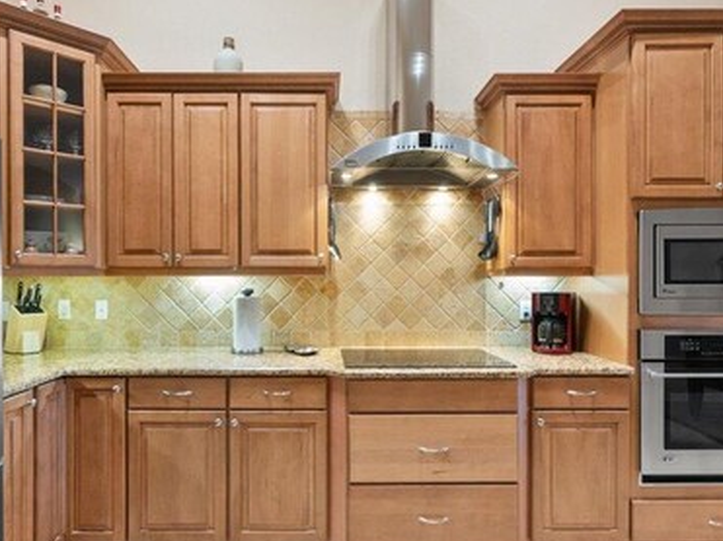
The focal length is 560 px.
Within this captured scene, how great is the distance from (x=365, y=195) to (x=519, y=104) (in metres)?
0.97

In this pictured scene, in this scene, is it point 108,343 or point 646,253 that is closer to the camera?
point 646,253

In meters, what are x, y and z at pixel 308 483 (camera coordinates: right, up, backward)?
(-0.25, -1.00, -2.56)

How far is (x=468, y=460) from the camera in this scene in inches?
99.6

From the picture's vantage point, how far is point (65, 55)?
8.74 feet

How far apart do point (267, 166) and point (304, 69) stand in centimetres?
78

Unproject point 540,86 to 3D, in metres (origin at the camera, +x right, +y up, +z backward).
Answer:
(0.93, 0.96, -2.98)

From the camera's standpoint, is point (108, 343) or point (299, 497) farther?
point (108, 343)

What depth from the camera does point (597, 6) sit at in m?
3.46

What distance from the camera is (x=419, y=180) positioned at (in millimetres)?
3136

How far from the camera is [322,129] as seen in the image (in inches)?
116

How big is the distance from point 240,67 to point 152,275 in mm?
1240

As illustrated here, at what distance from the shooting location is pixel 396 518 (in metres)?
2.50

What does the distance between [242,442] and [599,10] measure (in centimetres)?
322

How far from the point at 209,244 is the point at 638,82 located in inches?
87.2

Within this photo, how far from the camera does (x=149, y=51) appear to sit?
3295mm

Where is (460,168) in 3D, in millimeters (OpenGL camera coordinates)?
(516, 534, -2950)

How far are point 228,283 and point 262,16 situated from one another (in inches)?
63.3

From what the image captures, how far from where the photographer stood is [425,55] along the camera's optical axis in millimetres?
3109

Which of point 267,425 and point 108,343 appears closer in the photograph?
point 267,425

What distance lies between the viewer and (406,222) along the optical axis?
3.33 m
